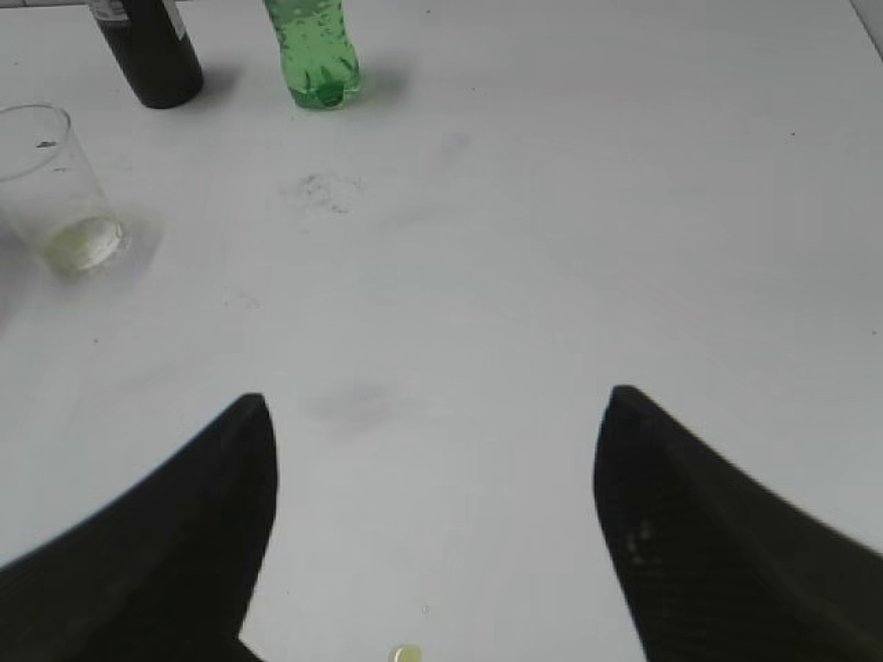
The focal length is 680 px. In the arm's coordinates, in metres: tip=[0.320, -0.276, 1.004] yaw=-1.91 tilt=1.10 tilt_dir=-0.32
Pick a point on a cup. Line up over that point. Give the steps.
Cup: pixel (55, 193)
Where the gripper would land: below the picture
Error right in the picture ≈ -0.233 m
Error up in the picture ≈ 0.259 m
Picture right, in the arm's axes = (cos(yaw), sin(yaw)) = (cos(-1.91), sin(-1.91)) = (-0.333, -0.943)
Picture up, in the arm's axes = (-sin(yaw), cos(yaw)) = (0.943, -0.333)
Move = error right * picture right + error up * picture up = -0.233 * (-0.333, -0.943) + 0.259 * (0.943, -0.333) = (0.322, 0.133) m
Goal = tip + move = (0.320, -0.276) + (0.322, 0.133) = (0.642, -0.143) m
Distance to move = sqrt(0.322^2 + 0.133^2) = 0.348 m
Already lined up (within 0.02 m)? 0.348 >= 0.02, so no
